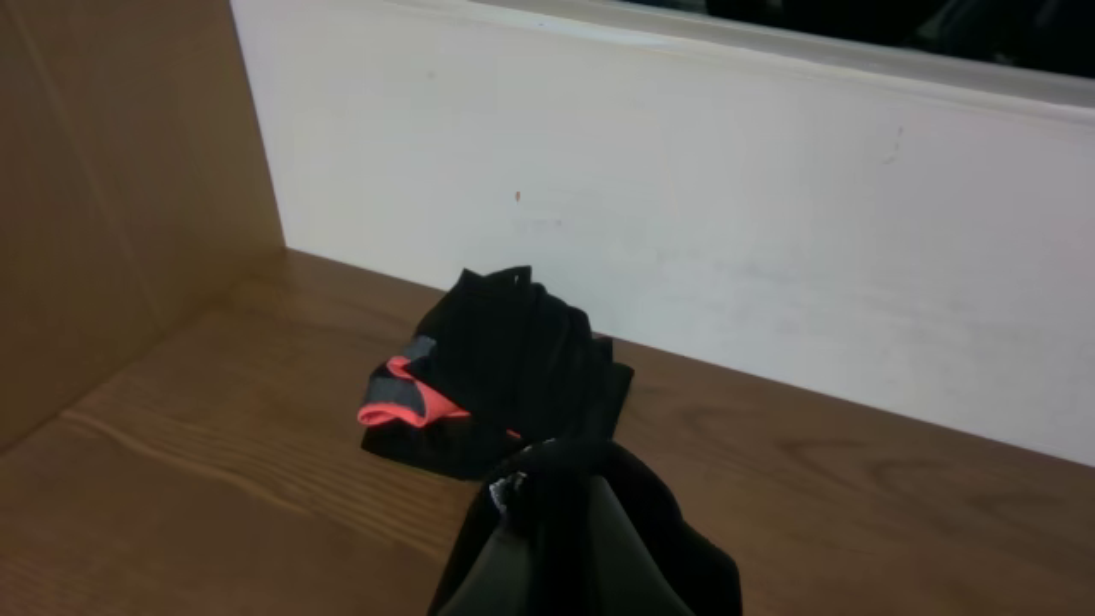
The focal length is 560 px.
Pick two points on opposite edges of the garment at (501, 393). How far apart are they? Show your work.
Actual span ≈ 21.7 cm
Endpoints: (432, 470), (578, 309)
Span in the image = √((578 - 432)² + (470 - 309)²) = 217 px
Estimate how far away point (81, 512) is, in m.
0.48
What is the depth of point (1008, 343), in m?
0.58
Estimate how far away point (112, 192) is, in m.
0.55
